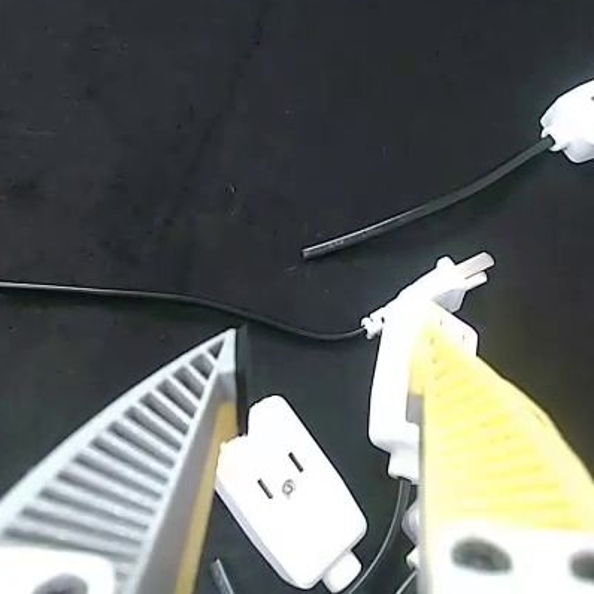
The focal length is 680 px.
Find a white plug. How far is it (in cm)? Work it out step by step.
Position in the image: (281, 487)
Edge pixels: (246, 534), (334, 470)
Size in the image = sqrt((334 - 246)**2 + (534 - 470)**2) = 109 px
Real size ~ 3.1 cm
Distance = focal length * real size / size in the image = 680 * 3.1 / 109 = 19.3 cm
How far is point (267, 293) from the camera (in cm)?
24.4
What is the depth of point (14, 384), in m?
0.212
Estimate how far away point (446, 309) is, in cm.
24.7
